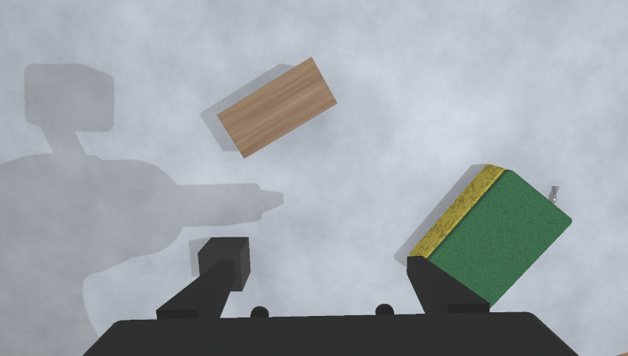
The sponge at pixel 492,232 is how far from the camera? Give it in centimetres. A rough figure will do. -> roughly 24 cm
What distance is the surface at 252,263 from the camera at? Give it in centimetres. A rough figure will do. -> roughly 29 cm
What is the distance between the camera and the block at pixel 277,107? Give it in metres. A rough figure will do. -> roughly 0.21 m
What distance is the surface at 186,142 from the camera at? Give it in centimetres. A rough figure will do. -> roughly 27 cm
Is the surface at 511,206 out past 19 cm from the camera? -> yep
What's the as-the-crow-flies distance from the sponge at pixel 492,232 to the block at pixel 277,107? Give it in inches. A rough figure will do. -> roughly 7 in
